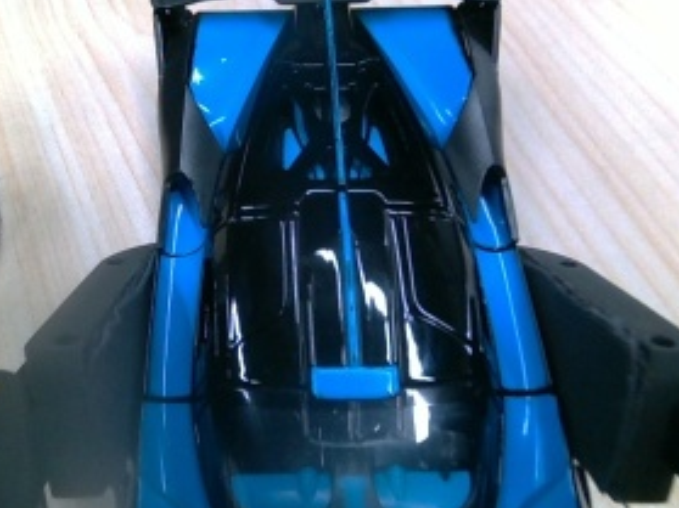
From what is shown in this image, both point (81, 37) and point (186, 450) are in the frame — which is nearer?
point (186, 450)

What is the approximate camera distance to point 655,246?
12.5 cm

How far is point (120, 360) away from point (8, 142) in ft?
0.269

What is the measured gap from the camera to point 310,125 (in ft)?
0.284

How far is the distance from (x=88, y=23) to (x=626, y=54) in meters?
0.146

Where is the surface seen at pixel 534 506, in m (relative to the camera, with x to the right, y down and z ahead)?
(0.025, 0.032, 0.071)

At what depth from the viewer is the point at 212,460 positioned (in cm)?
7.2

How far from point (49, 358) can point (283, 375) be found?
30 mm

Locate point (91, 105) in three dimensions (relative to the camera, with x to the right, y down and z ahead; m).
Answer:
(-0.062, -0.037, 0.126)

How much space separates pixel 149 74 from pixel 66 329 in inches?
3.50

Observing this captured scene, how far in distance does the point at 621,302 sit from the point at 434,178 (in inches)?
1.24

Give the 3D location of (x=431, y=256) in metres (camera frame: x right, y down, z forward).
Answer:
(0.014, 0.000, 0.081)

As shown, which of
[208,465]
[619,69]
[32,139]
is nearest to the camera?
[208,465]

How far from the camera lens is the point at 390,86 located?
0.296 feet

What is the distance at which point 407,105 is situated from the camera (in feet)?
0.293

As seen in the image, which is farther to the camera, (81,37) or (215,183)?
(81,37)

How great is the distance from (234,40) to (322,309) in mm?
51

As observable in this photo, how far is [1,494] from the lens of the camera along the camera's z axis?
1.74 inches

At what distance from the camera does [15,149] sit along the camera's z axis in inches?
4.67

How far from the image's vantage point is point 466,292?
0.081 m

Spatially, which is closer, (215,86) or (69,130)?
(215,86)

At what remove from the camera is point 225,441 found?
7.2cm

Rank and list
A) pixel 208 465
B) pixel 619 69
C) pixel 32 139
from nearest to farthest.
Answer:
1. pixel 208 465
2. pixel 32 139
3. pixel 619 69
